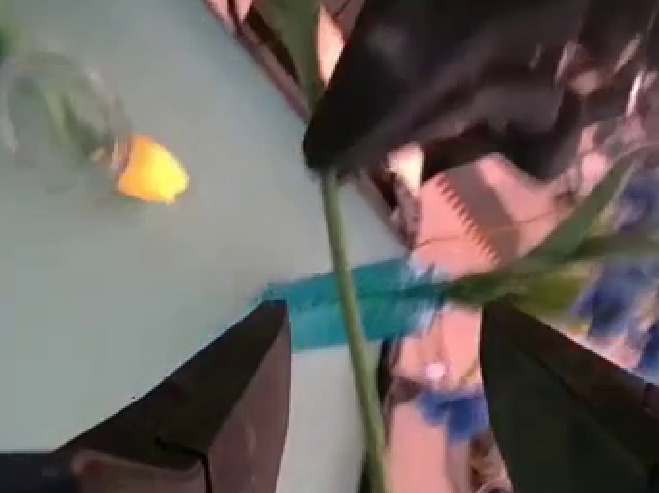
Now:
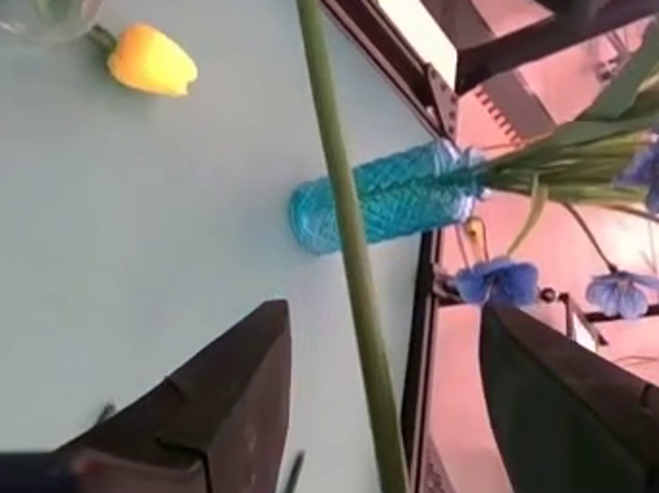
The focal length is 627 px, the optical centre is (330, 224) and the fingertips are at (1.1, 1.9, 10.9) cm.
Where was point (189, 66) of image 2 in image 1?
[181, 177]
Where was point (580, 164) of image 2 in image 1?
[532, 293]
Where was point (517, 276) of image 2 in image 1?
[470, 405]
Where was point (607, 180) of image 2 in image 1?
[554, 306]
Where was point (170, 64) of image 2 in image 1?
[163, 176]
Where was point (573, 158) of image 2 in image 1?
[525, 287]
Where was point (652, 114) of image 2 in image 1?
[594, 256]
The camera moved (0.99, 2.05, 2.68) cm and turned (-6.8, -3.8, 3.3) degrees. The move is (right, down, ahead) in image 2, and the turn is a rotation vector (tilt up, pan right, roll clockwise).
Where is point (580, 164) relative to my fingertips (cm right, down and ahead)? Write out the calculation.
Same point in image 1: (532, 293)
Lens distortion: small
Corrected for the turn = (532, 293) rotated by (6.8, 3.8, -3.3) degrees = (579, 206)
Disparity in y = 206 - 164 = 42 px
Pixels from centre = 206 - 224 = -18 px
Depth = (focal length · move down - pixels from centre · move ahead) / disparity = (627 · 2.05 - (-18) · 2.68) / 42 = (1285.35 - (-48.24)) / 42 = 1333.59 / 42 = 31.8 cm
Right of the camera = (x - centre x) · depth / focal length = (580 - 330) · 31.8 / 627 = 12.7 cm
Down from the camera = (y - centre y) · depth / focal length = (164 - 224) · 31.8 / 627 = -3.0 cm
From the fingertips = (right, down, depth) - fingertips = (12.7, -3.0, 31.8) - (1.1, 1.9, 10.9) = (11.6, -4.9, 20.9) cm
Between the fingers? no
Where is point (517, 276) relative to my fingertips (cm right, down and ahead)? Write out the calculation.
Same point in image 1: (470, 405)
Lens distortion: small
Corrected for the turn = (470, 405) rotated by (6.8, 3.8, -3.3) degrees = (518, 320)
Disparity in y = 320 - 276 = 44 px
Pixels from centre = 320 - 224 = 96 px
Depth = (focal length · move down - pixels from centre · move ahead) / disparity = (627 · 2.05 - 96 · 2.68) / 44 = (1285.35 - 257.28) / 44 = 1028.07 / 44 = 23.4 cm
Right of the camera = (x - centre x) · depth / focal length = (517 - 330) · 23.4 / 627 = 7.0 cm
Down from the camera = (y - centre y) · depth / focal length = (276 - 224) · 23.4 / 627 = 1.9 cm
From the fingertips = (right, down, depth) - fingertips = (7.0, 1.9, 23.4) - (1.1, 1.9, 10.9) = (5.9, 0.0, 12.5) cm
Between the fingers? no
